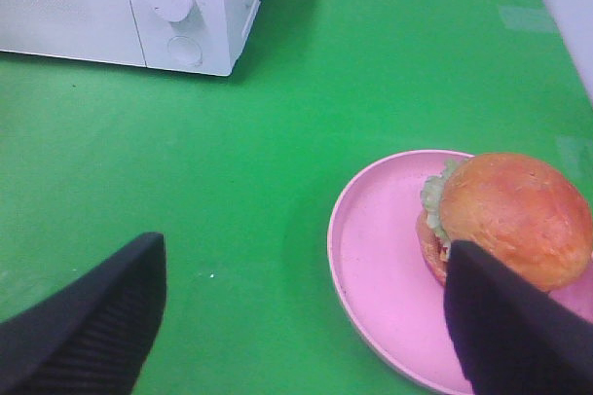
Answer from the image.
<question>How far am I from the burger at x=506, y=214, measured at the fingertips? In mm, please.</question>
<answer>Roughly 231 mm</answer>
